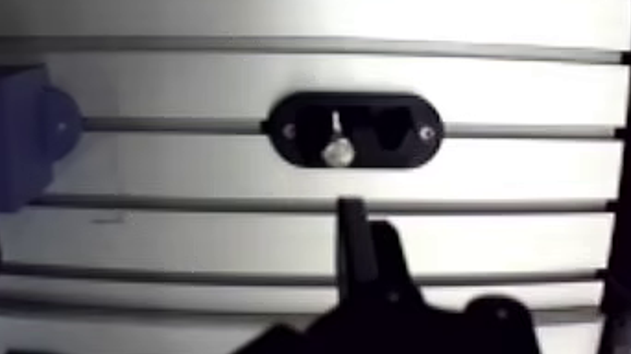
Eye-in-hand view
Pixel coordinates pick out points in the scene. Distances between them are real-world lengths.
1. Estimate the distance that separates point (227,122) and point (96,72).
About 8.6 cm
2. Depth estimate for point (227,122), please.
About 43.2 cm
3. For this image, is point (96,72) less than 100 cm away from the camera?
Yes
4. Find the depth of point (41,242).
About 44.0 cm
5. Point (358,67) — depth?
About 41.9 cm
6. Where along the depth axis is point (589,257), counting from the camera?
About 45.8 cm
